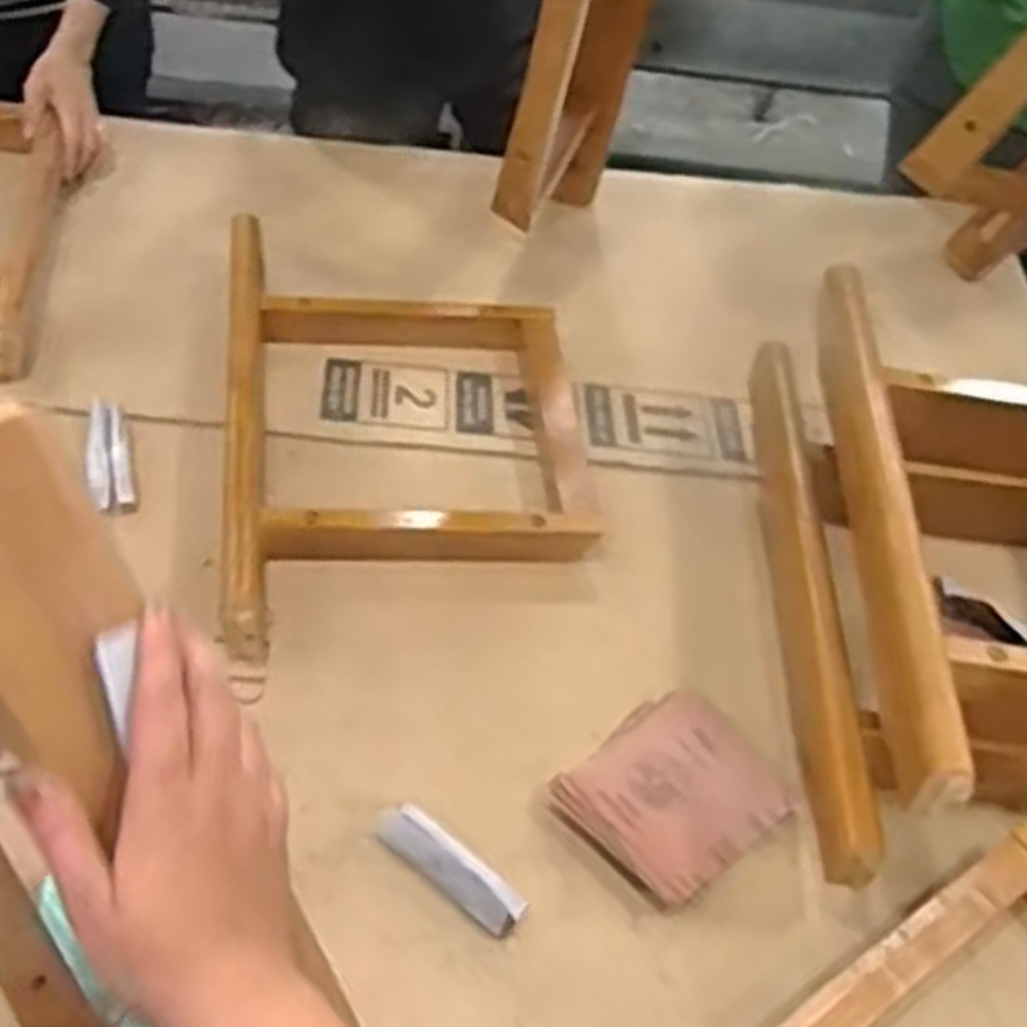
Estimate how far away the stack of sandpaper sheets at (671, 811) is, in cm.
91.1
